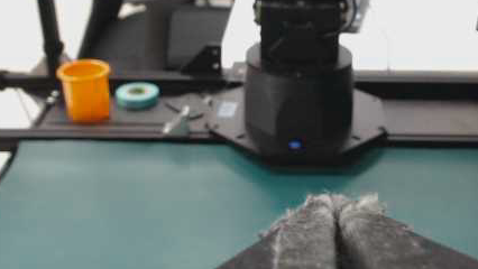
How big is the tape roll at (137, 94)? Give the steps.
Actual size ≈ 5.7 cm
Opposite edges: (115, 96), (159, 96)
Apparent size = 159 − 115 = 44 px
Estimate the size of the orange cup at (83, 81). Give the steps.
Actual size ≈ 8.3 cm
Opposite edges: (83, 59), (83, 123)
Apparent size = 123 − 59 = 64 px
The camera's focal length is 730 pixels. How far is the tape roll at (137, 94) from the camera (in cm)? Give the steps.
Depth = focal length × actual size ÷ apparent size = 730 × 5.7 ÷ 44 = 94.6 cm
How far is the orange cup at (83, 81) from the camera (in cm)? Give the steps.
Depth = focal length × actual size ÷ apparent size = 730 × 8.3 ÷ 64 = 94.7 cm
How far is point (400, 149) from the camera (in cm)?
85.5
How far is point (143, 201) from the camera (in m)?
0.74
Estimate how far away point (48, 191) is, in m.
0.75
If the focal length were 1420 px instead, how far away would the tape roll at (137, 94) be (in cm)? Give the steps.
Depth = focal length × actual size ÷ apparent size = 1420 × 5.7 ÷ 44 = 184.0 cm
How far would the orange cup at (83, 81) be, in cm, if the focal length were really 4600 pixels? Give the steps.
Depth = focal length × actual size ÷ apparent size = 4600 × 8.3 ÷ 64 = 596.6 cm
